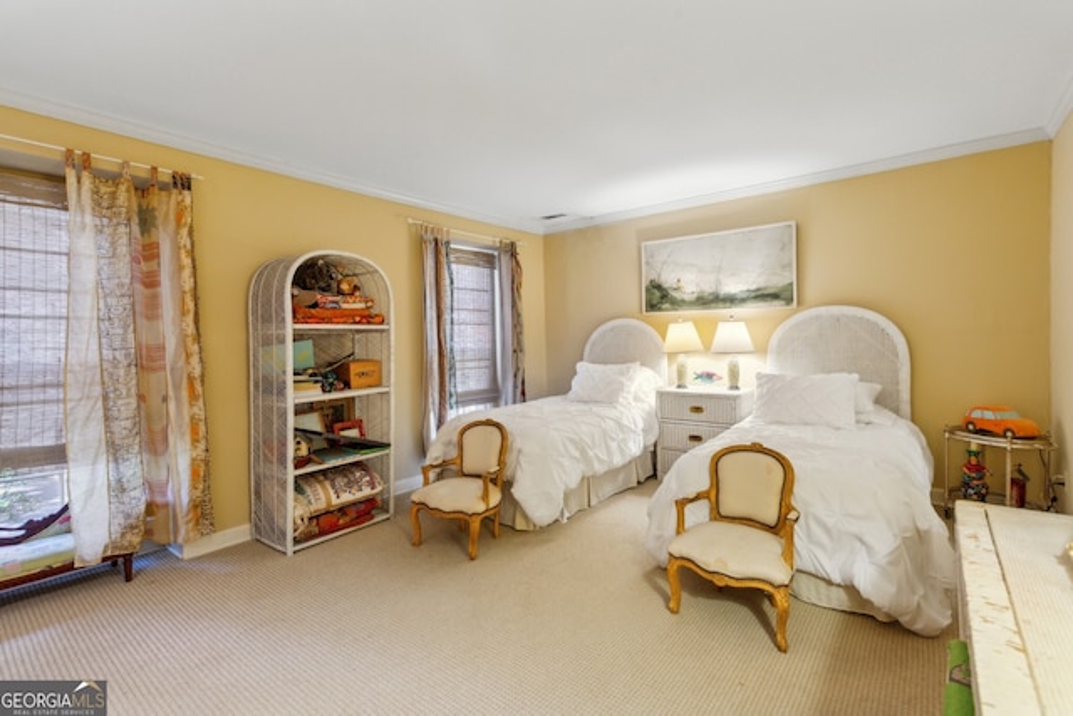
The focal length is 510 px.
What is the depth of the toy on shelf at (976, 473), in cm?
335.4
